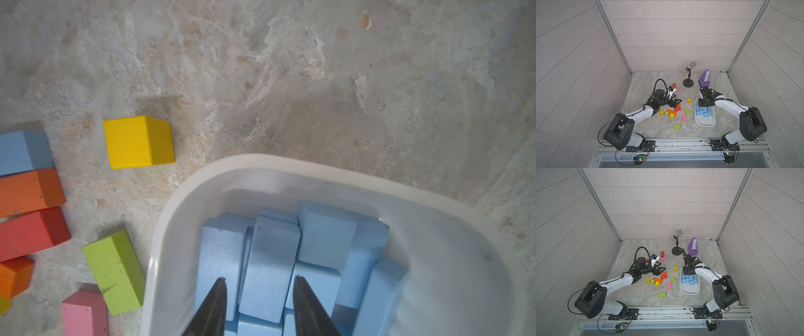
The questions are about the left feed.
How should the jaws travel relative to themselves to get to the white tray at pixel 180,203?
3.8 centimeters left, then 3.9 centimeters up, then 1.0 centimeters forward
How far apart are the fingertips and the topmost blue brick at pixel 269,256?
~3.0 centimeters
